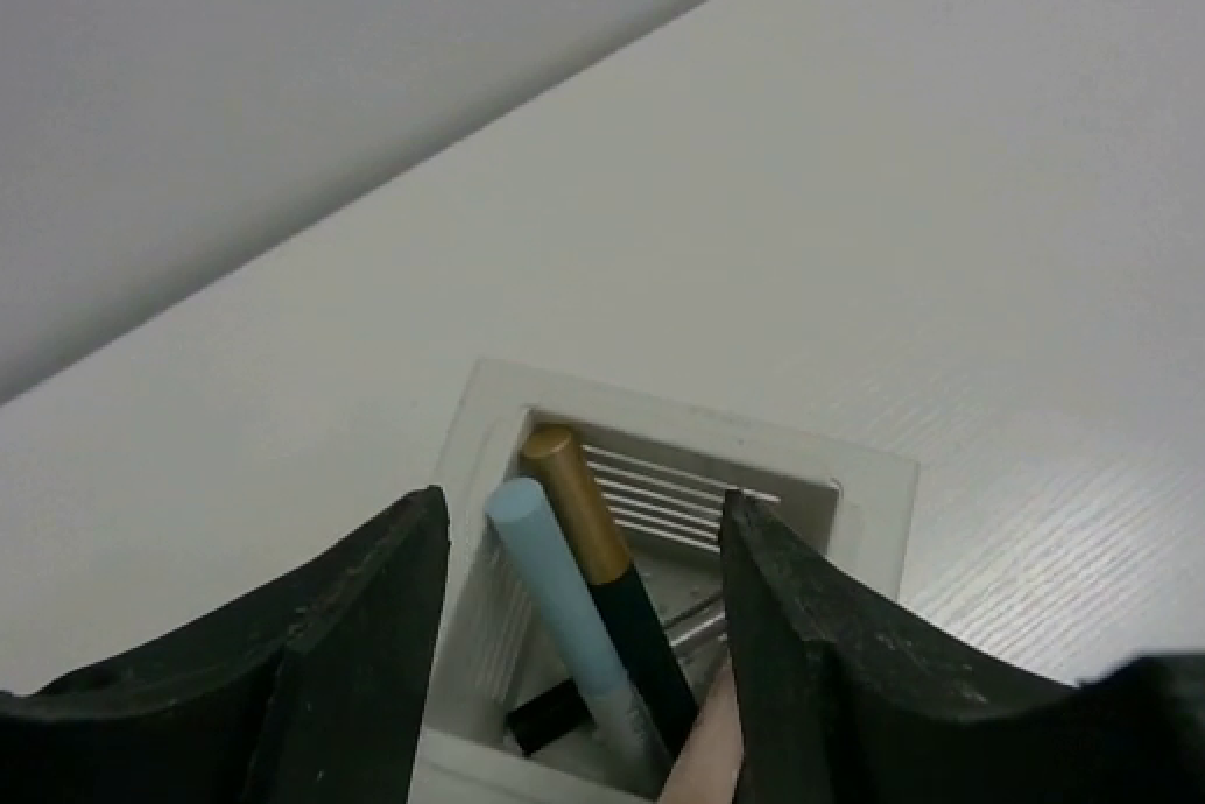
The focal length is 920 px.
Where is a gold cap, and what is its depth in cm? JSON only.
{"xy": [551, 453], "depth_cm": 21.2}
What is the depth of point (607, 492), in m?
0.232
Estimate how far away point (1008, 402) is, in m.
0.345
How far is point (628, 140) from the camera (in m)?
0.405
